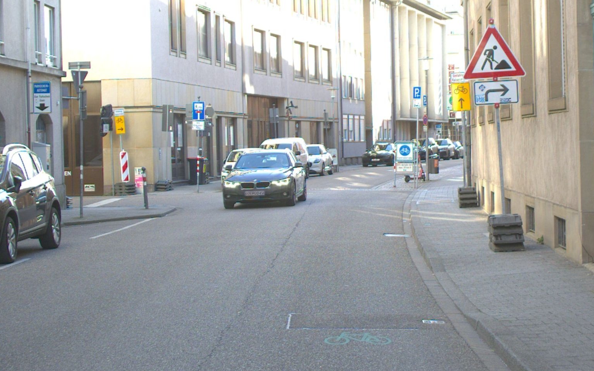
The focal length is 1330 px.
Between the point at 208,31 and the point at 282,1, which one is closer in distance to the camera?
the point at 208,31

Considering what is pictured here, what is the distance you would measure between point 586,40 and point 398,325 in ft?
18.0

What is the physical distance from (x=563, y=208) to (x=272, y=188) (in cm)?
1583

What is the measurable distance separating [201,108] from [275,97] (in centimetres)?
2113

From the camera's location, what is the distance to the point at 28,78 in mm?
31061

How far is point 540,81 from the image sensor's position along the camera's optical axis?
66.0 ft

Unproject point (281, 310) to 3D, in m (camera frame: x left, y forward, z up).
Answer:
(0.15, 12.38, -1.16)

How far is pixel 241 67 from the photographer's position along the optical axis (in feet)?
194

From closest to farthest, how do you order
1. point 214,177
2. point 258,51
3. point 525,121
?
point 525,121 < point 214,177 < point 258,51

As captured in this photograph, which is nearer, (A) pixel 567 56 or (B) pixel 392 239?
(A) pixel 567 56

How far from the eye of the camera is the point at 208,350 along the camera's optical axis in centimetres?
996

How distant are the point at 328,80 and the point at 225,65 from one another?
806 inches

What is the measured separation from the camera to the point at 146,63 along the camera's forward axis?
4707 cm

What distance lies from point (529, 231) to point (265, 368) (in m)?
12.2

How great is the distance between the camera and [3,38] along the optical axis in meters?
29.2

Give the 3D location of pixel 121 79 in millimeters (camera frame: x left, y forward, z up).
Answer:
(6238, 47235, 3747)

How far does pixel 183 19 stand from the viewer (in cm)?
4947

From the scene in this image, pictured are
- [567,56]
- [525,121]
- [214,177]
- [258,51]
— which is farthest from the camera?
[258,51]

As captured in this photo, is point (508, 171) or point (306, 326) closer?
point (306, 326)

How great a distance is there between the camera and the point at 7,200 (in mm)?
18580

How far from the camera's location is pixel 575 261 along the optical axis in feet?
51.8

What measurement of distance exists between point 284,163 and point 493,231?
50.2 feet

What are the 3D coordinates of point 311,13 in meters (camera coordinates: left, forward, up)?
(-0.79, 72.70, 9.38)
